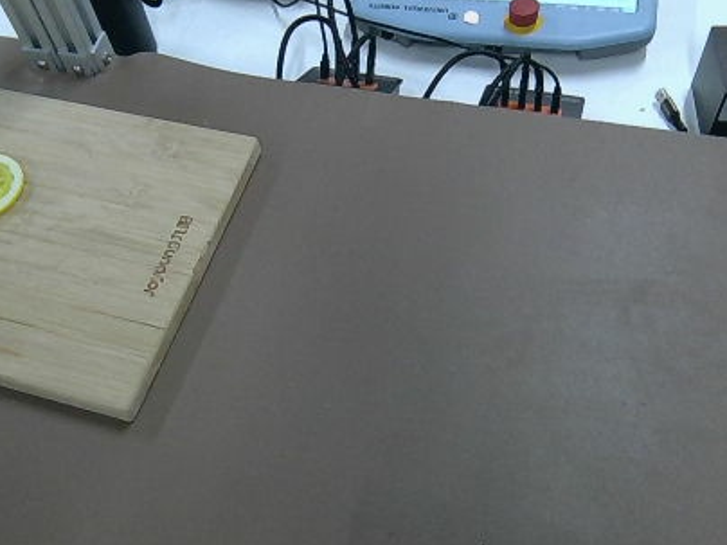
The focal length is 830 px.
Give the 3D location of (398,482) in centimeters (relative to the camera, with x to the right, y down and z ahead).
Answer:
(2.2, 13.0, 50.6)

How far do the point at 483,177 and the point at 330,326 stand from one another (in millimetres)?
167

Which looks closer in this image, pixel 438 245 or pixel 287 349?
pixel 287 349

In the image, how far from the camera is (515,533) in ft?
1.58

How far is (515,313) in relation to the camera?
1.852ft

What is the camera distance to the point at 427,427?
525 millimetres

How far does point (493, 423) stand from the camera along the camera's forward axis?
0.52 metres

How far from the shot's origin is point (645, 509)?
1.592 feet

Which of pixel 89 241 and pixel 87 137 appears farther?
pixel 87 137

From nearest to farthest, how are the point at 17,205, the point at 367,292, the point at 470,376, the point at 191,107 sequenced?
the point at 470,376 < the point at 367,292 < the point at 17,205 < the point at 191,107

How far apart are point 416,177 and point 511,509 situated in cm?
26.2

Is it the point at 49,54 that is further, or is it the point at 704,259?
the point at 49,54

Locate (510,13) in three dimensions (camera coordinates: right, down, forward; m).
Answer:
(0.138, -0.242, 0.800)

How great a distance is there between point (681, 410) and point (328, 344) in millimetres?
231

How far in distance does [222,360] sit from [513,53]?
1.461 ft

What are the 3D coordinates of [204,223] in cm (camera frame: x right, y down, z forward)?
(-11.5, -3.5, 60.5)

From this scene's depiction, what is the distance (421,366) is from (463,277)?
7.5cm

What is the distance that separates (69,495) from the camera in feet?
1.70

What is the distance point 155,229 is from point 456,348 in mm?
233

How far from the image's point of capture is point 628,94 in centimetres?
79.7

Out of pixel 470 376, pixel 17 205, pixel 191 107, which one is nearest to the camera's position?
pixel 470 376

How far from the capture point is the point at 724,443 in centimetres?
50.4

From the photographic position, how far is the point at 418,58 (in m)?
0.84
